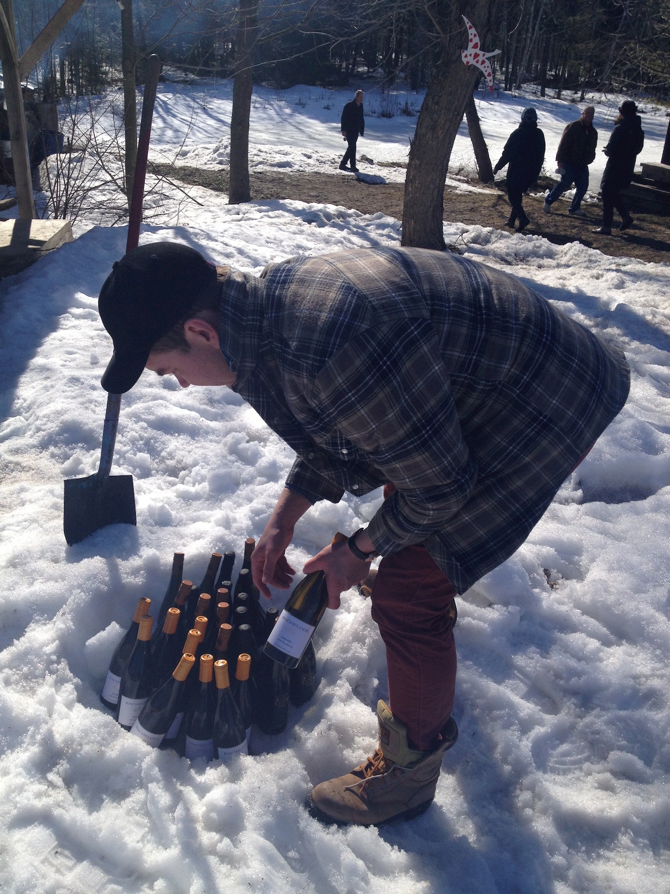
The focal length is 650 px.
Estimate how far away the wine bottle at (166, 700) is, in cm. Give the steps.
Edges: (193, 656), (142, 740)
True span ≈ 35.4 cm
Span in the image = √((193 − 142)² + (740 − 656)²) = 98 px
Depth = focal length × true span ÷ span in the image = 650 × 35.4 ÷ 98 = 234.8 cm
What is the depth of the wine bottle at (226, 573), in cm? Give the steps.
Edges: (226, 551), (215, 590)
True span ≈ 17.7 cm
Span in the image = √((226 − 215)² + (590 − 551)²) = 41 px
Depth = focal length × true span ÷ span in the image = 650 × 17.7 ÷ 41 = 280.6 cm
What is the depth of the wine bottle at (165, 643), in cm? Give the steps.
Edges: (168, 609), (166, 680)
True span ≈ 27.4 cm
Span in the image = √((168 − 166)² + (680 − 609)²) = 71 px
Depth = focal length × true span ÷ span in the image = 650 × 27.4 ÷ 71 = 250.8 cm
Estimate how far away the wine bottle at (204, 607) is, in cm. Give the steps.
Edges: (205, 592), (201, 615)
True span ≈ 8.9 cm
Span in the image = √((205 − 201)² + (615 − 592)²) = 23 px
Depth = focal length × true span ÷ span in the image = 650 × 8.9 ÷ 23 = 251.5 cm
